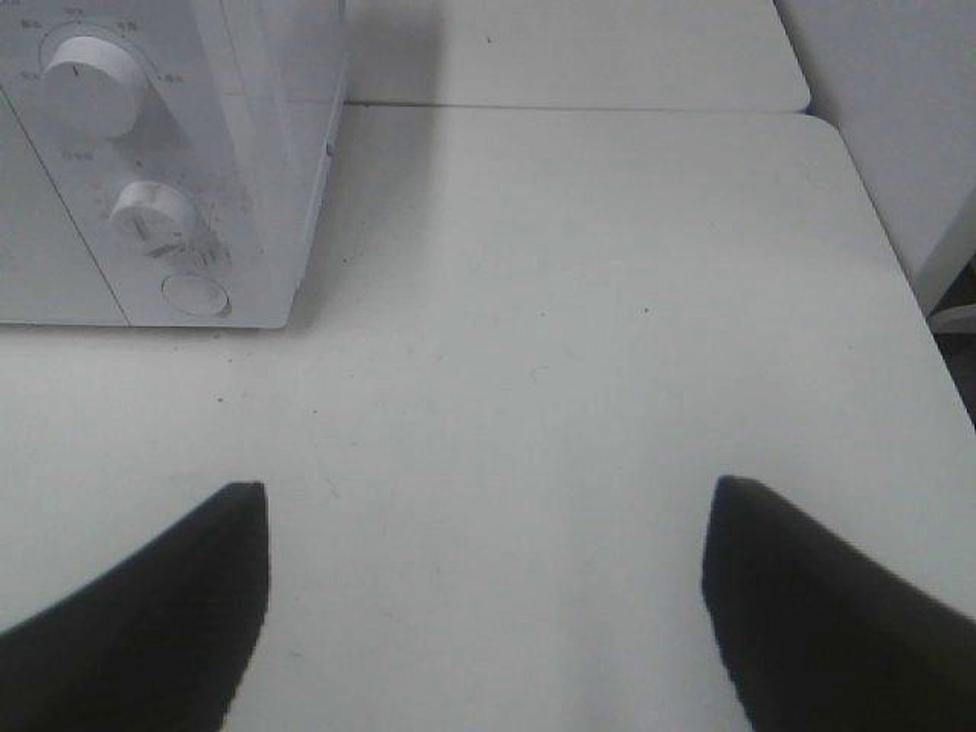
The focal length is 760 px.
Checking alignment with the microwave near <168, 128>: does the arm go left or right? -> Left
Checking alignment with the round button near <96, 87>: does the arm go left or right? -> Left
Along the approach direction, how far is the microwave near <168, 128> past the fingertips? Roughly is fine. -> ~0.25 m
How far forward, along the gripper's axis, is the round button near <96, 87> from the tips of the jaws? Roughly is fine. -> ~0.22 m
